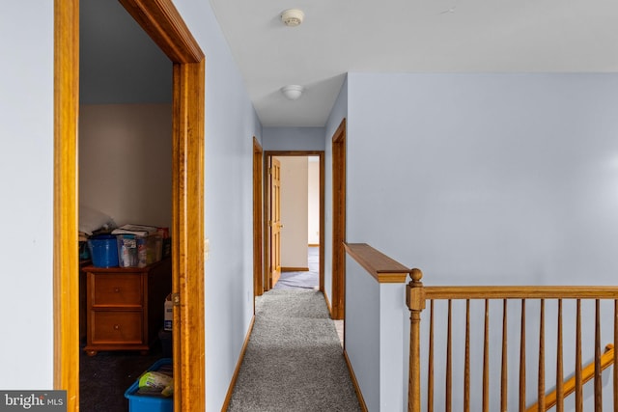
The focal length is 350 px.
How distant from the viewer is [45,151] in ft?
2.24

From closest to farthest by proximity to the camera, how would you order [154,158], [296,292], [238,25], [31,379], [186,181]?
[31,379], [186,181], [238,25], [154,158], [296,292]

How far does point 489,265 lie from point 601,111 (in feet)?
5.23

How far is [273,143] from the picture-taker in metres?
4.85

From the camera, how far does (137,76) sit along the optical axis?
290 cm

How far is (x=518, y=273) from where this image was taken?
2896 millimetres

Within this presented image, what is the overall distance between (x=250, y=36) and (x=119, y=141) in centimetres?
193

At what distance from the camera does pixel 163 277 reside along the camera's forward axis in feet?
10.5

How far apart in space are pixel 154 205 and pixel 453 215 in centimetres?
275

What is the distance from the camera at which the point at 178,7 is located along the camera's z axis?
1366mm

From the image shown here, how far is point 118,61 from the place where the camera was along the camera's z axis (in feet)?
8.53

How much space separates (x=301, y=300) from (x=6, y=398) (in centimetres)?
410

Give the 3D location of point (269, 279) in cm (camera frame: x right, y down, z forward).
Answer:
(-57, 107, 510)

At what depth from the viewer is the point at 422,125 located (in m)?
2.90

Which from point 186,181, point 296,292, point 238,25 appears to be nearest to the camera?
point 186,181

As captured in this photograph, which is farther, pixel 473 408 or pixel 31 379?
pixel 473 408

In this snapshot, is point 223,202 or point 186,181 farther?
point 223,202

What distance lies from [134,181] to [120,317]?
129 cm

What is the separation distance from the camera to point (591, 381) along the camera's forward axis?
113 inches

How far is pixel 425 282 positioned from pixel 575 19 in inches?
78.2

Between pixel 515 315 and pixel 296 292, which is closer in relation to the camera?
pixel 515 315

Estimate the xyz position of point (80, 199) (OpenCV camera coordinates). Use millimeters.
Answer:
(-2220, -66, 3412)

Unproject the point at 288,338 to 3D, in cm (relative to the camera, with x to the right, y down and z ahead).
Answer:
(-20, 127, 337)
